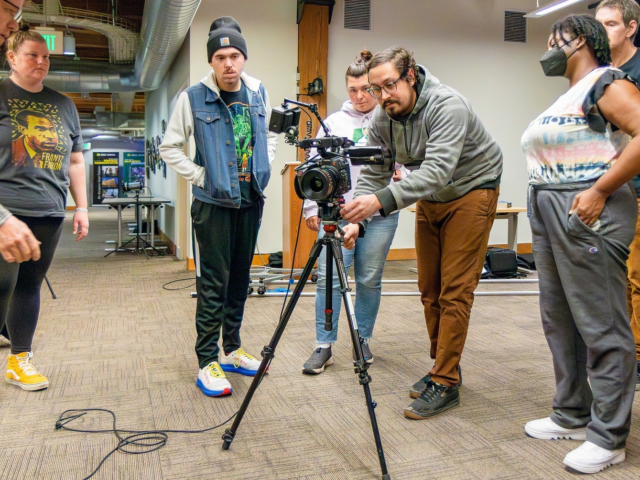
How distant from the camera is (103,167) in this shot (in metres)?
20.2

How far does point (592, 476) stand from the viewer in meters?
1.61

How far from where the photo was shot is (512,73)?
6.58 m

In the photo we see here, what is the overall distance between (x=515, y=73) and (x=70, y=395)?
6.03 m

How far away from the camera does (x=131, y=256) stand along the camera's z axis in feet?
22.6

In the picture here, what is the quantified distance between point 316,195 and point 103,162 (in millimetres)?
20381

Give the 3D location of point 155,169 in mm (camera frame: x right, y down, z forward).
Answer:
(-2913, -1249, 9920)

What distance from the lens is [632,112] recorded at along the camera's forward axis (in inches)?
59.3

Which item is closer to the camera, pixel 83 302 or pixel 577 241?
pixel 577 241

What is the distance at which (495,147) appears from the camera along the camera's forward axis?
83.4 inches

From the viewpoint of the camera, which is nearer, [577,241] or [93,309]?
[577,241]

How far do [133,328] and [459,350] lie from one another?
6.98ft

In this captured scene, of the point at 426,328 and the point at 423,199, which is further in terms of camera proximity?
the point at 426,328

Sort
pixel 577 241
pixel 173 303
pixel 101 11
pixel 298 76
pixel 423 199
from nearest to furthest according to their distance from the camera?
pixel 577 241 → pixel 423 199 → pixel 173 303 → pixel 298 76 → pixel 101 11

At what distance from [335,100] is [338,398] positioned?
4270 mm

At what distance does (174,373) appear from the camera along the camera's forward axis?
258 cm

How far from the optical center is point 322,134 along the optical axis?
2537 millimetres

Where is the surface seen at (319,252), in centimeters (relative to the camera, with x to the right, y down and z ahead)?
(0, 4, 172)

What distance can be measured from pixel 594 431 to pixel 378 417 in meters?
0.73

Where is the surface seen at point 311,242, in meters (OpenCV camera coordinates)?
(-0.08, 0.02, 5.14)

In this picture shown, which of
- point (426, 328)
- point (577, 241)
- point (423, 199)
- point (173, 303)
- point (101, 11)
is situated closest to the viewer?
point (577, 241)

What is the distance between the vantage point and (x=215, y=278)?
2.27m

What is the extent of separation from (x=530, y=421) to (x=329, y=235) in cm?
98
